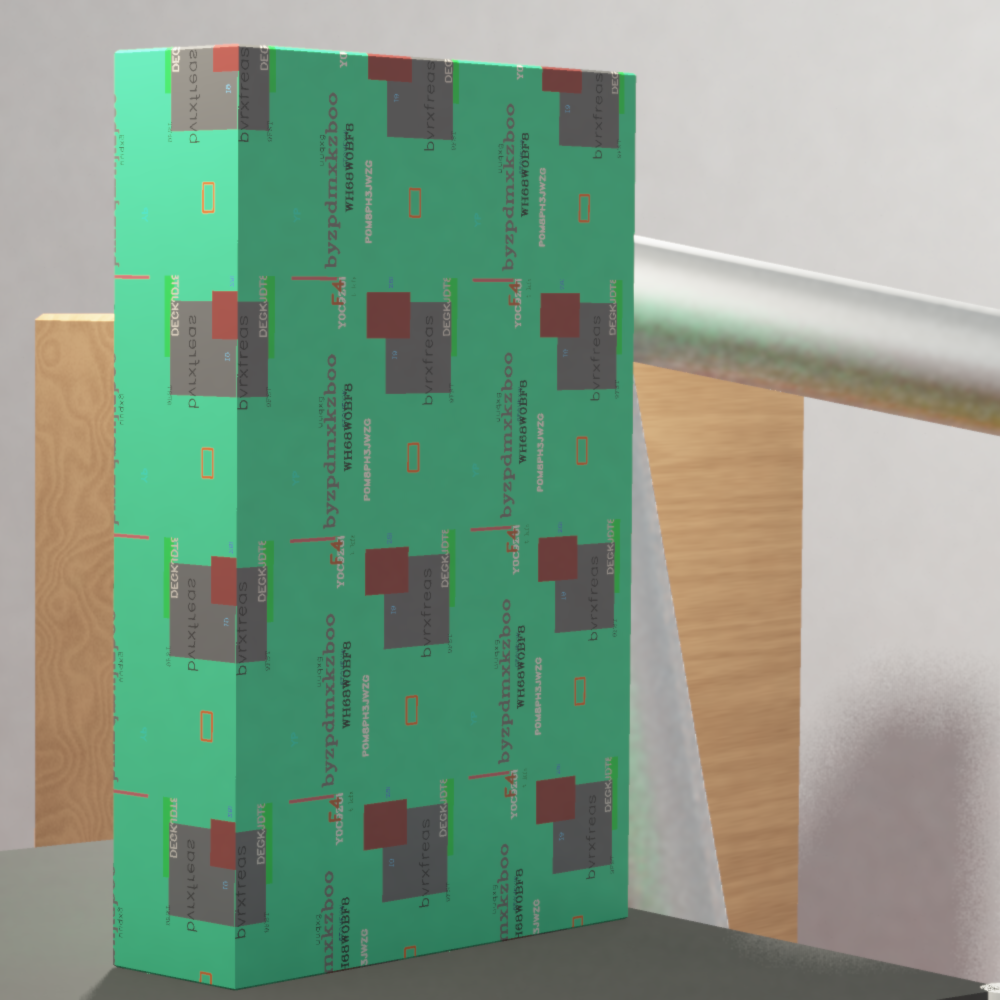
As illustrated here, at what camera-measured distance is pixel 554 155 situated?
123.8cm

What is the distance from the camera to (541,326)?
123.7 cm

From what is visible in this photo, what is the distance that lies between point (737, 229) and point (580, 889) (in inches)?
111.18

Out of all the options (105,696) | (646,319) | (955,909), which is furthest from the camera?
(955,909)

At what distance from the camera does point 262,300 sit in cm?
114.2

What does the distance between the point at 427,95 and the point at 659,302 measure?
0.285m

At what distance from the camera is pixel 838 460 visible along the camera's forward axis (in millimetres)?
3979

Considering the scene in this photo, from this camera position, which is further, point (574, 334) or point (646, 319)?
point (646, 319)

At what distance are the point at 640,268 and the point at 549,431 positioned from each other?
232 mm

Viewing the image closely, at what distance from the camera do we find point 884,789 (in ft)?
12.996

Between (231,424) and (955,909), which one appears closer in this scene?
(231,424)

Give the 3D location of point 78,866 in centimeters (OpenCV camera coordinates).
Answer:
(-16.0, 13.9, 139.1)

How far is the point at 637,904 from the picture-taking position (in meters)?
1.466

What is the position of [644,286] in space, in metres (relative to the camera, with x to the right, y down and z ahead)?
(0.058, -0.085, 1.459)

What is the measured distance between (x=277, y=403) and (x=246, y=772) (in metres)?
0.116

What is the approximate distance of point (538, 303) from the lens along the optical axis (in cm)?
123.5

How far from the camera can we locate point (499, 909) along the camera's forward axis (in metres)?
1.235
